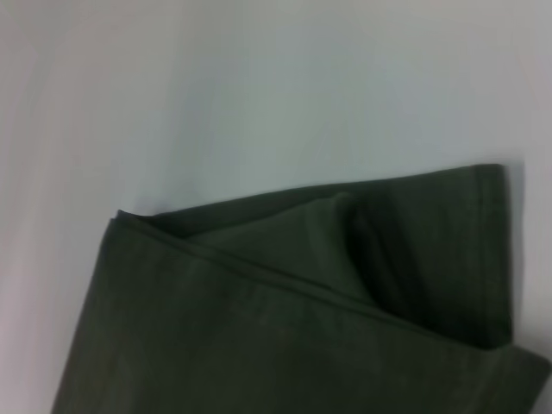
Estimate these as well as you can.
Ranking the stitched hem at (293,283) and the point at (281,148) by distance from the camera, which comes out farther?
The point at (281,148).
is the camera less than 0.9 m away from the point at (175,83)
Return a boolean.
True
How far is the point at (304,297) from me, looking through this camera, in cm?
24.4 cm.
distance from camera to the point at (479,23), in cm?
23.8 cm.
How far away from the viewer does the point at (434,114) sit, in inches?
9.5 in.
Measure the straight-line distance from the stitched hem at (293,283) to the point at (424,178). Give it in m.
0.078 m.
